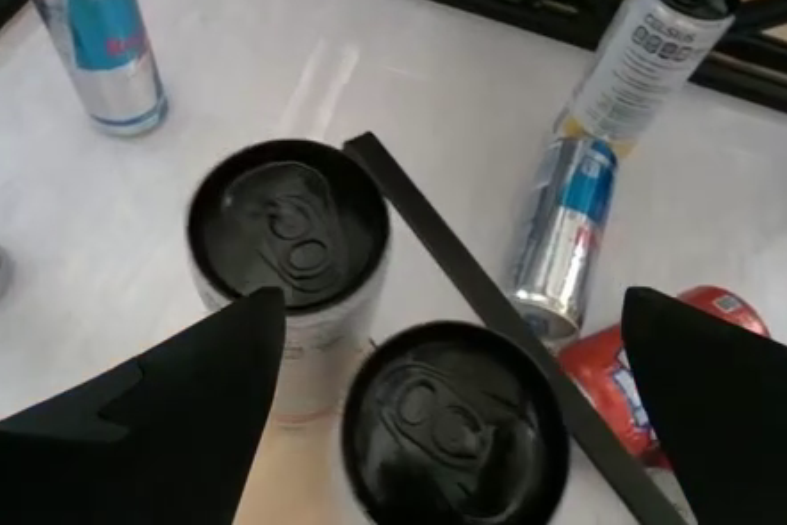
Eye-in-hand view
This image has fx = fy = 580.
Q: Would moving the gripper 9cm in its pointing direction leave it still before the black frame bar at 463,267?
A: no
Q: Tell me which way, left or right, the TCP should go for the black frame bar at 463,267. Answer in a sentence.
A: The answer is right.
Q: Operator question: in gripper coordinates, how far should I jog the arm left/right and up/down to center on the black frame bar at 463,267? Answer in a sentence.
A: Go 1.0cm right and 2.3cm down.
